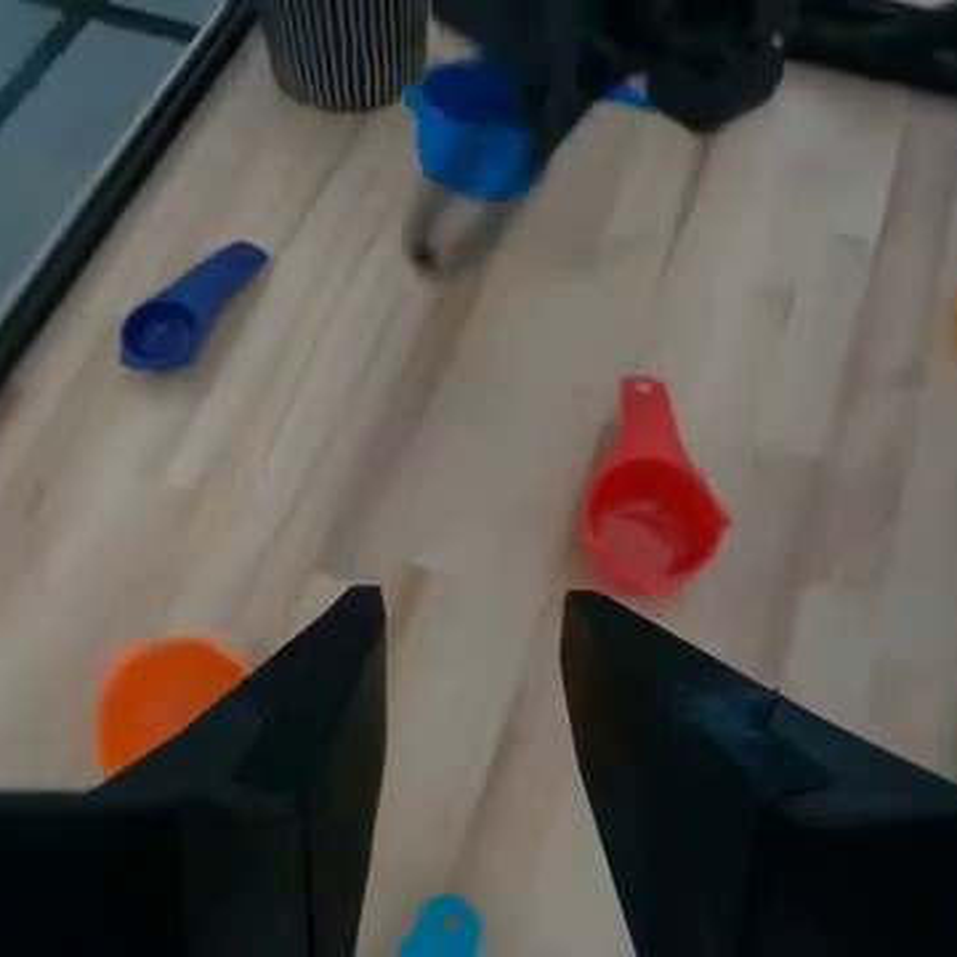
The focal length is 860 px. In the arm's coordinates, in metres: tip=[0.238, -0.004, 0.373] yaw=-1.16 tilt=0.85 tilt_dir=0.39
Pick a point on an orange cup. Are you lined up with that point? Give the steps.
Orange cup: at (179, 673)
Spot straight below the gripper: (414, 877)
Gap right in the picture ≈ -0.125 m
Gap up in the picture ≈ 0.097 m
Picture right, in the arm's axes = (cos(yaw), sin(yaw)) = (cos(-1.16), sin(-1.16)) = (0.399, -0.917)
Picture up, in the arm's axes = (-sin(yaw), cos(yaw)) = (0.917, 0.399)
Move = gap right × picture right + gap up × picture up = -0.125 × (0.399, -0.917) + 0.097 × (0.917, 0.399) = (0.039, 0.153) m
Target = tip + move = (0.238, -0.004) + (0.039, 0.153) = (0.277, 0.149) m
Length of the move = √(0.039² + 0.153²) = 0.158 m
Lined up (within 0.02 m)? 0.158 ≥ 0.02, so no
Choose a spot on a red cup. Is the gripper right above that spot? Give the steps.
Red cup: at (657, 522)
Spot straight below the gripper: (414, 877)
Gap right in the picture ≈ 0.145 m
Gap up in the picture ≈ 0.190 m
Picture right, in the arm's axes = (cos(yaw), sin(yaw)) = (cos(-1.16), sin(-1.16)) = (0.399, -0.917)
Picture up, in the arm's axes = (-sin(yaw), cos(yaw)) = (0.917, 0.399)
Move = gap right × picture right + gap up × picture up = 0.145 × (0.399, -0.917) + 0.190 × (0.917, 0.399) = (0.232, -0.057) m
Target = tip + move = (0.238, -0.004) + (0.232, -0.057) = (0.470, -0.061) m
Length of the move = √(0.232² + (-0.057)²) = 0.239 m
Lined up (within 0.02 m)? 0.239 ≥ 0.02, so no
